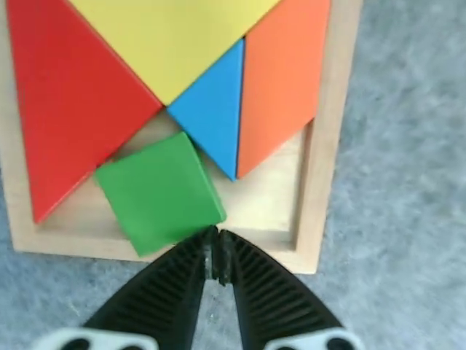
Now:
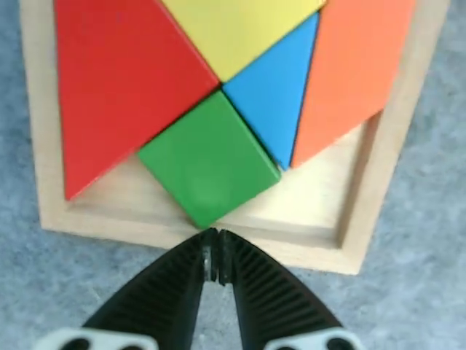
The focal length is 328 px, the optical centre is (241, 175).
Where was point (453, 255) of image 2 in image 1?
[405, 248]
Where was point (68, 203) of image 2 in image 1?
[37, 225]
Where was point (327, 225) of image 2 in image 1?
[282, 229]
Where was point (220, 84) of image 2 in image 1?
[163, 107]
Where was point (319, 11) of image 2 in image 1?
[244, 37]
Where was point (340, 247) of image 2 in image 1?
[295, 249]
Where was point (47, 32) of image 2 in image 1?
[6, 74]
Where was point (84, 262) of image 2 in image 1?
[61, 280]
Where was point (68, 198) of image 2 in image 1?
[36, 221]
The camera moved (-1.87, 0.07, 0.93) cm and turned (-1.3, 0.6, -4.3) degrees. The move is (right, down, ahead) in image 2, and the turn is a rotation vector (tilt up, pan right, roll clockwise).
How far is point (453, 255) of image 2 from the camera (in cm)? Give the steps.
Same point in image 1: (405, 248)
Lens distortion: small
Without the rotation = (405, 248) rotated by (1.3, -0.6, 4.3) degrees = (394, 252)
Shift in x = 394 - 453 = -59 px
Pixels from centre = 394 - 241 = 153 px
Depth = (focal length * move right - pixels from centre * move ahead) / shift = (328 * (-1.87) - 153 * 0.93) / (-59) = (-613.36 - 142.29) / (-59) = -755.65 / (-59) = 12.8 cm
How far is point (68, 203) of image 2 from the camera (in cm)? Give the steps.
Same point in image 1: (37, 225)
Lens distortion: small
Without the rotation = (37, 225) rotated by (1.3, -0.6, 4.3) degrees = (30, 202)
Shift in x = 30 - 68 = -38 px
Pixels from centre = 30 - 241 = -211 px
Depth = (focal length * move right - pixels from centre * move ahead) / shift = (328 * (-1.87) - (-211) * 0.93) / (-38) = (-613.36 - (-196.23)) / (-38) = -417.13 / (-38) = 11.0 cm
